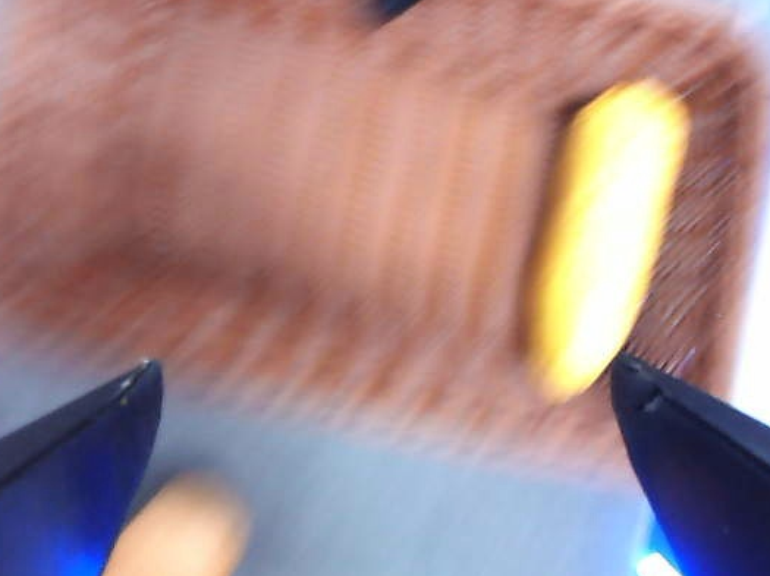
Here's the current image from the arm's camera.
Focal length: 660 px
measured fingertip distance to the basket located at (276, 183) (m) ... 0.224
